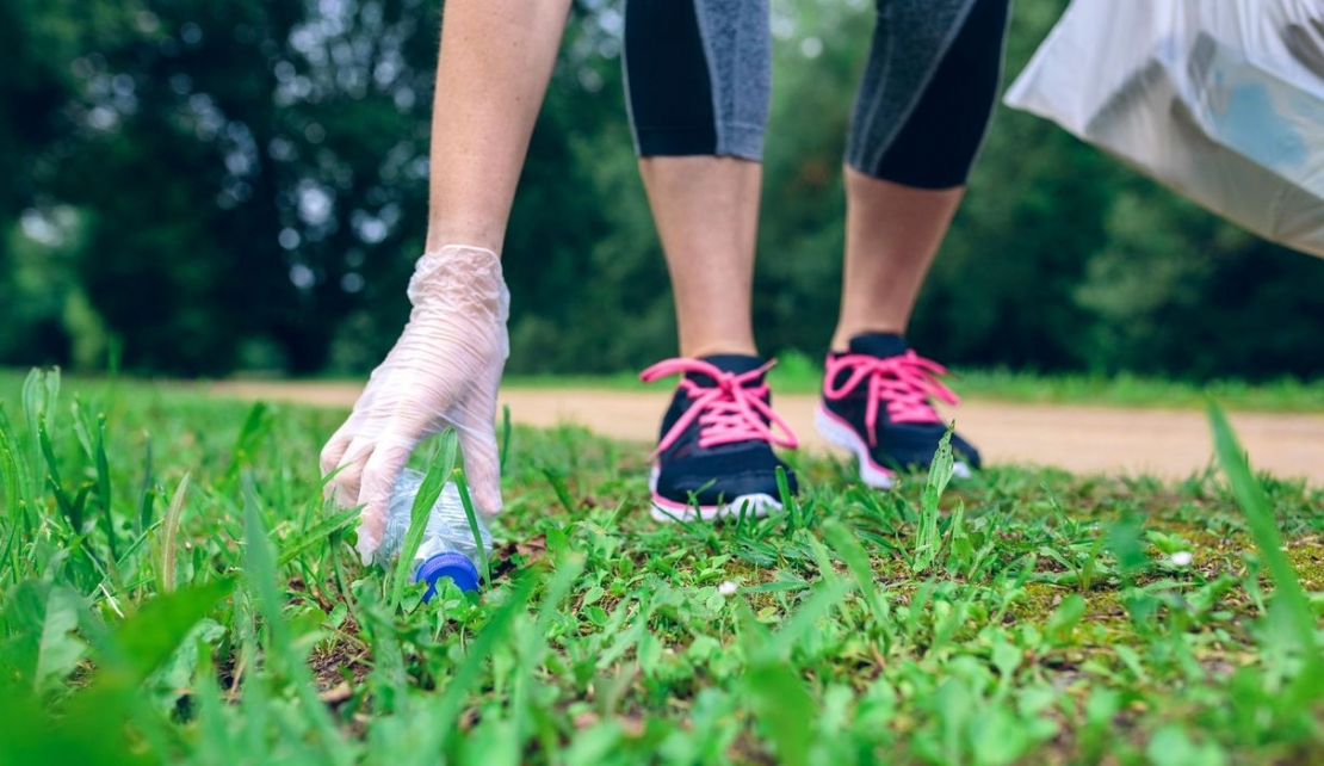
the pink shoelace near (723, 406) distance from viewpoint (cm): 95.3
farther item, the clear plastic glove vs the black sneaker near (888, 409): black sneaker
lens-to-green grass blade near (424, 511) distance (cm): 68.3
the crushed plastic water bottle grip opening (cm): 5.1
